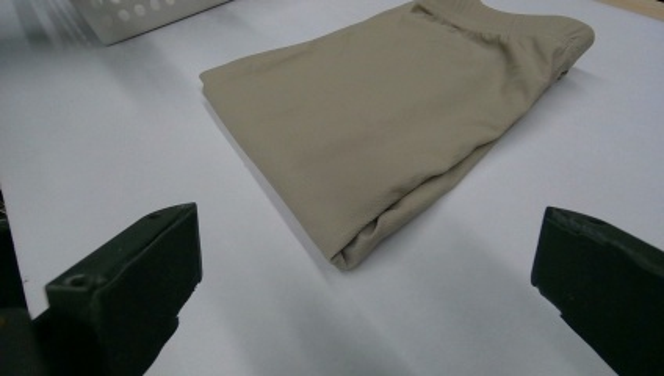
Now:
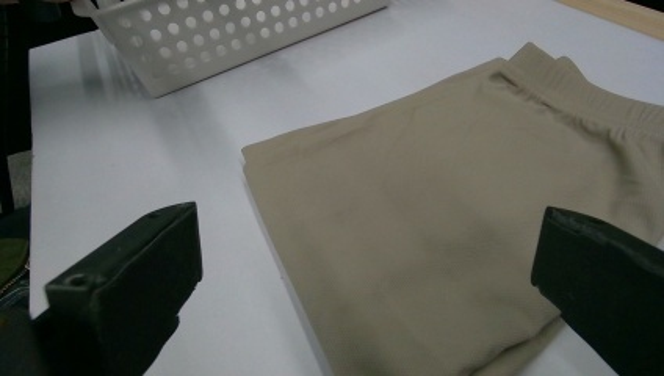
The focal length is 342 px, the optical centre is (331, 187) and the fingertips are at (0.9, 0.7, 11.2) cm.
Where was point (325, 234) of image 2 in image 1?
[279, 125]
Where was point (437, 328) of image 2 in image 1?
[374, 173]
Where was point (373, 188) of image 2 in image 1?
[317, 91]
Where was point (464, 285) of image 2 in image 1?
[393, 146]
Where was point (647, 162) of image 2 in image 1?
[524, 52]
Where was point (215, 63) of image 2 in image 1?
[164, 12]
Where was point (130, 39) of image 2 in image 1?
out of view
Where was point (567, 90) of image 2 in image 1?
[470, 12]
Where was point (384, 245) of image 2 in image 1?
[328, 126]
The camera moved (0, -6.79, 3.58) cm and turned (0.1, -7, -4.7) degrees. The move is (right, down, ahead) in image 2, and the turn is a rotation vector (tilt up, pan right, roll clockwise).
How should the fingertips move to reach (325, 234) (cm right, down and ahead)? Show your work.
In image 1: (279, 125)
Lens distortion: small
Without the rotation = (279, 125) rotated by (-0.1, 7, 4.7) degrees = (326, 124)
Shift in y = 124 - 234 = -110 px
Pixels from centre = 124 - 187 = -63 px
Depth = (focal length * move down - pixels from centre * move ahead) / shift = (342 * (-6.79) - (-63) * 3.58) / (-110) = (-2322.18 - (-225.54)) / (-110) = -2096.64 / (-110) = 19.1 cm
Right of the camera = (x - centre x) * depth / focal length = (325 - 331) * 19.1 / 342 = -0.3 cm
Down from the camera = (y - centre y) * depth / focal length = (234 - 187) * 19.1 / 342 = 2.6 cm
From the fingertips = (right, down, depth) - fingertips = (-0.3, 2.6, 19.1) - (0.9, 0.7, 11.2) = (-1.2, 1.9, 7.9) cm
Between the fingers? no
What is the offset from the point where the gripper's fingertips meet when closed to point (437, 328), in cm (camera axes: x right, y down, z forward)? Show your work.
In image 1: (374, 173)
Lens distortion: small
Without the rotation = (374, 173) rotated by (-0.1, 7, 4.7) degrees = (418, 179)
Shift in y = 179 - 328 = -149 px
Pixels from centre = 179 - 187 = -8 px
Depth = (focal length * move down - pixels from centre * move ahead) / shift = (342 * (-6.79) - (-8) * 3.58) / (-149) = (-2322.18 - (-28.64)) / (-149) = -2293.54 / (-149) = 15.4 cm
Right of the camera = (x - centre x) * depth / focal length = (437 - 331) * 15.4 / 342 = 4.8 cm
Down from the camera = (y - centre y) * depth / focal length = (328 - 187) * 15.4 / 342 = 6.3 cm
From the fingertips = (right, down, depth) - fingertips = (4.8, 6.3, 15.4) - (0.9, 0.7, 11.2) = (3.9, 5.6, 4.2) cm
Between the fingers? no
